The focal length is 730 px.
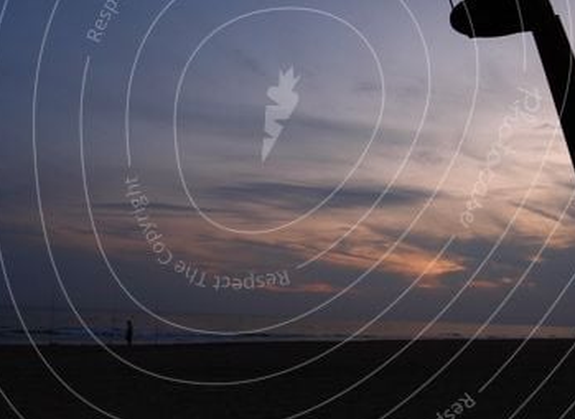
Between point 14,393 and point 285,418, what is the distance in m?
9.40

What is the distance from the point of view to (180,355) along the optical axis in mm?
42494

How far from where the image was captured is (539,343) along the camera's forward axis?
6739cm

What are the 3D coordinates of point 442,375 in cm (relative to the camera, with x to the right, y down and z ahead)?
(684, 728, 3310)

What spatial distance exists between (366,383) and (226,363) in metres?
9.79

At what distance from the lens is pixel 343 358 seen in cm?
4351

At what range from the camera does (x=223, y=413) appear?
2123cm

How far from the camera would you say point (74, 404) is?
21.9 m

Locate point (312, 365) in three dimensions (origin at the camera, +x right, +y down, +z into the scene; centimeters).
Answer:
(124, 784, 3783)

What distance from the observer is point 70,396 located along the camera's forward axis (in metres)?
23.5

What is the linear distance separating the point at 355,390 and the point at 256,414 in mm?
6818

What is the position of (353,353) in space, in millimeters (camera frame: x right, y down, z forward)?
(4312, 9407, 49000)

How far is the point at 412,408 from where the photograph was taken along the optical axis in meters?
22.7

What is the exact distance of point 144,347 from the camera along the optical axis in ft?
172

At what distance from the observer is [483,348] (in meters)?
56.2

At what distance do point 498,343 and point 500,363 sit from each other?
28669 millimetres
